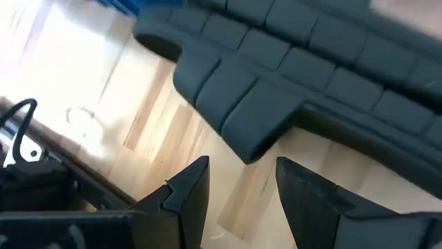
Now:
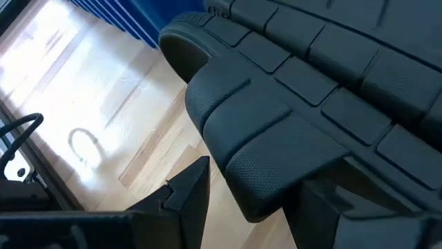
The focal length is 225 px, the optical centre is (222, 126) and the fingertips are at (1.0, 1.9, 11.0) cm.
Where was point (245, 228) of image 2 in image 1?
[237, 167]
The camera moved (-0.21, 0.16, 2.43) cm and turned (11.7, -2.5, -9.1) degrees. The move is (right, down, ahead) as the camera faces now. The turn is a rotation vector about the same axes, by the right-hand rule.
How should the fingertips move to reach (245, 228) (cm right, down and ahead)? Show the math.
In image 1: (237, 167)
Lens distortion: small, but there's too little parallax to triangulate reliably
Depth ≈ 17.4 cm
Right of the camera = (x − centre x) × depth / focal length = (245 − 222) × 17.4 / 225 = 1.8 cm
Down from the camera = (y − centre y) × depth / focal length = (228 − 126) × 17.4 / 225 = 7.9 cm
Offset = (right, down, depth) − fingertips = (1.8, 7.9, 17.4) − (1.0, 1.9, 11.0) = (0.8, 6.0, 6.4) cm
Between the fingers? no
